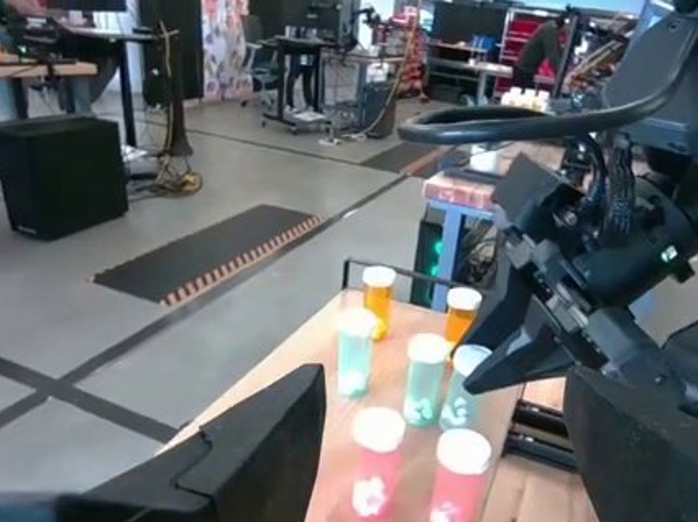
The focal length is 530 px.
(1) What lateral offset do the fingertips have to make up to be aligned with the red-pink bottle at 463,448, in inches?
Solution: 0.7 inches to the right.
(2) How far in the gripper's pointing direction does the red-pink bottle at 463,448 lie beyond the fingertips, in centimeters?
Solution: The red-pink bottle at 463,448: 13.5 centimeters.
